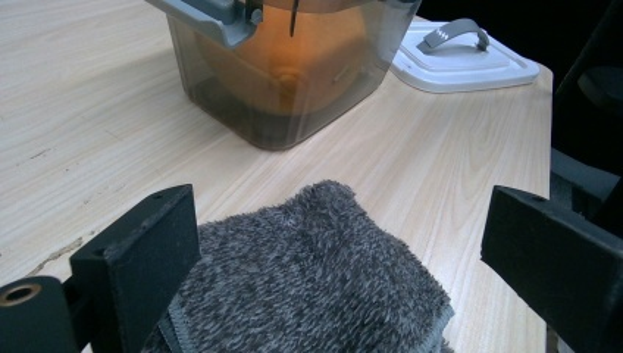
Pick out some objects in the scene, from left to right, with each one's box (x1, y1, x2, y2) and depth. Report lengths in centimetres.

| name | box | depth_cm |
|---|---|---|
| gray fuzzy towel | [144, 181, 454, 353] | 16.3 |
| transparent plastic container | [147, 0, 420, 150] | 21.0 |
| orange round object | [195, 6, 366, 115] | 21.0 |
| white plastic lid | [391, 22, 539, 93] | 40.2 |

